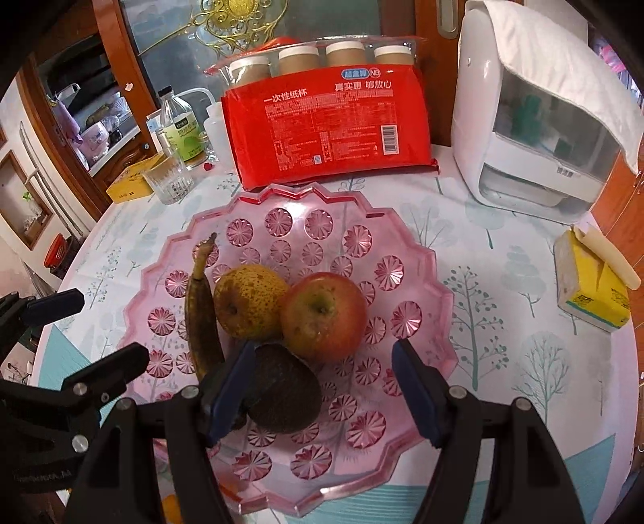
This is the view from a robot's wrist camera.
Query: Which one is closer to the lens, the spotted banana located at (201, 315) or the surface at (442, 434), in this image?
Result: The surface at (442, 434).
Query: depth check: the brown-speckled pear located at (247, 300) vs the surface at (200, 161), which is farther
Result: The surface at (200, 161).
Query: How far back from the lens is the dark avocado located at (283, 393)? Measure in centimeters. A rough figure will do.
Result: 14 cm.
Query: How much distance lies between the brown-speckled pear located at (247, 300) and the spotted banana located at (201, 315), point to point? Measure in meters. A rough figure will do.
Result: 0.05 m.
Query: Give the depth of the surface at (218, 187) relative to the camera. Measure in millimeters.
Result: 378 mm.
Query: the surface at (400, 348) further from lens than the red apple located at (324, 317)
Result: No.
